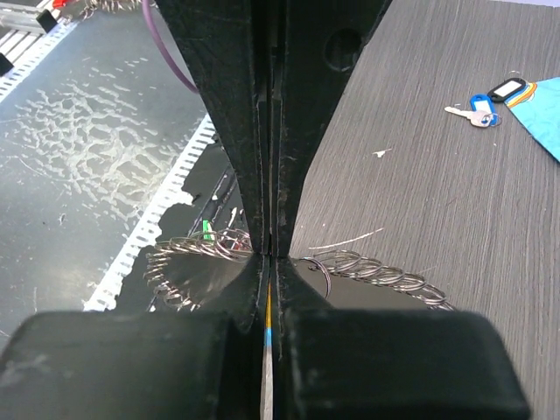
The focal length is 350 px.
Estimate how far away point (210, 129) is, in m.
0.445
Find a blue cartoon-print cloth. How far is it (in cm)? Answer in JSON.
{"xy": [535, 105], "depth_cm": 40.0}
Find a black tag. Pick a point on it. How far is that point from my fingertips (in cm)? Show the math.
Where the fingertips would meet: pixel (270, 255), depth ≈ 14.9 cm
Black tag: pixel (512, 85), depth ≈ 41.7 cm
Forward = object depth - fingertip depth = 41.7 - 14.9 = 26.8 cm
Right of the fingertips ≈ 29.3 cm
Down from the fingertips ≈ -17.5 cm
Total distance = sqrt(forward^2 + right^2 + down^2) = sqrt(26.8^2 + 29.3^2 + (-17.5)^2) = 43.4 cm
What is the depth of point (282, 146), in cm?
9.3
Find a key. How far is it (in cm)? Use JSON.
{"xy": [479, 118], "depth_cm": 40.3}
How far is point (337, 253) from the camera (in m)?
0.350
